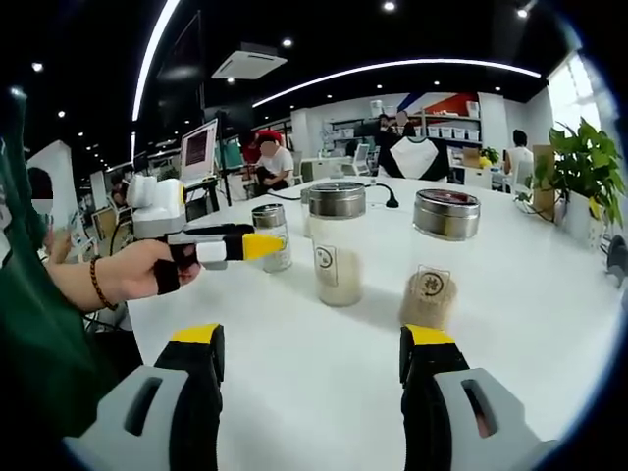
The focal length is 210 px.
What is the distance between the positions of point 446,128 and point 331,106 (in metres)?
3.135

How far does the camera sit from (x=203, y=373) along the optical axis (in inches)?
2.42

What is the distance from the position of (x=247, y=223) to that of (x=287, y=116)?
5.920 meters

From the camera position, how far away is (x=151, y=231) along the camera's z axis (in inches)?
7.00

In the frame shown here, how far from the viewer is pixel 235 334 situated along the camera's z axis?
0.181 meters

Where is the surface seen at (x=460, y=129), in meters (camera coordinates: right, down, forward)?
(3.210, -2.301, 3.180)

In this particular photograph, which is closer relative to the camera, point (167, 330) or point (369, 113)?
point (167, 330)

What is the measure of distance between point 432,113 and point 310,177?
134.10 inches

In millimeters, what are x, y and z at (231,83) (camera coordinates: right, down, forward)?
(-1642, -3072, 3133)

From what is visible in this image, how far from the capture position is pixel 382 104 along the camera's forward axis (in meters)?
4.222

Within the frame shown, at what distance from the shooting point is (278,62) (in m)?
2.321

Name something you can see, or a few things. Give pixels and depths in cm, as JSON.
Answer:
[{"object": "monitor", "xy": [199, 147], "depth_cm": 75.0}]

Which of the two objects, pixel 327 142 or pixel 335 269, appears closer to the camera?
pixel 335 269

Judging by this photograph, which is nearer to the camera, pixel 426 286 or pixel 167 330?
pixel 426 286

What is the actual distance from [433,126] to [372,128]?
5.705 feet

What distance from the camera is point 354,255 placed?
0.189m

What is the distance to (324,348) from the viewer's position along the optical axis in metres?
0.161

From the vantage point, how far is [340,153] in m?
5.049
